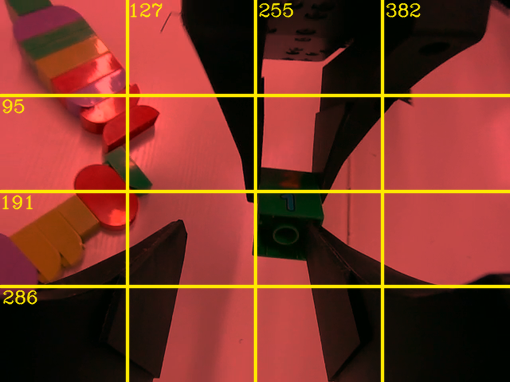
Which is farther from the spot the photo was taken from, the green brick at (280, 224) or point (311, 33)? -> It's the green brick at (280, 224).
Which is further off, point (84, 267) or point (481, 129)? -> Point (481, 129), it's more distant.
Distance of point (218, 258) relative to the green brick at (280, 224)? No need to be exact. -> Looks like 20 centimetres.
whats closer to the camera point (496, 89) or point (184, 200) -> Point (184, 200).
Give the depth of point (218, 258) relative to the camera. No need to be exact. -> 34 centimetres or so.
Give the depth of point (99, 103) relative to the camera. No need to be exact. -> It's roughly 30 centimetres from the lens.
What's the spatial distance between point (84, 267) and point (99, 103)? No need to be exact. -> 15 centimetres or so.
